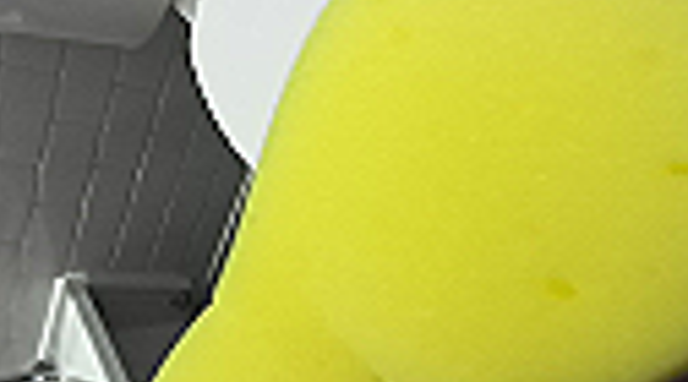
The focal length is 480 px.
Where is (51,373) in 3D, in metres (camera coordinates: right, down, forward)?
(-0.562, 0.353, 0.914)

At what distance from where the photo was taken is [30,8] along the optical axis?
0.52 m

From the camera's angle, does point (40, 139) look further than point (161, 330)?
No

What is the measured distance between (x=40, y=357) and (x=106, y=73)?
0.63 meters

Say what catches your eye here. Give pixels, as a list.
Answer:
- bright yellow sponge (516, 210)
- toilet (259, 30)

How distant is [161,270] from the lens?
105.3 centimetres

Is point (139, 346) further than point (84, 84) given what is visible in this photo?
Yes

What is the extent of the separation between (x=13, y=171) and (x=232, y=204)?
1.387 ft

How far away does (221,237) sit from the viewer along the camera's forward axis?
110.8 centimetres

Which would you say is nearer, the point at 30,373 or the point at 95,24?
the point at 95,24

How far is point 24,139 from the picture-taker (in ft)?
2.42

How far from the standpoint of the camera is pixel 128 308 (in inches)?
39.67

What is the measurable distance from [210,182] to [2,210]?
0.36 meters

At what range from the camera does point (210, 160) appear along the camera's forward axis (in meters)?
0.97

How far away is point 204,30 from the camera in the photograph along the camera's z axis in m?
0.46

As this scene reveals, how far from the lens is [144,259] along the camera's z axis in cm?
100.7

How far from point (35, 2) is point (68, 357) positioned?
0.65 metres

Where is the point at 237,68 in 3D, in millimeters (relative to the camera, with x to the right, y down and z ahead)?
(-90, -104, 406)
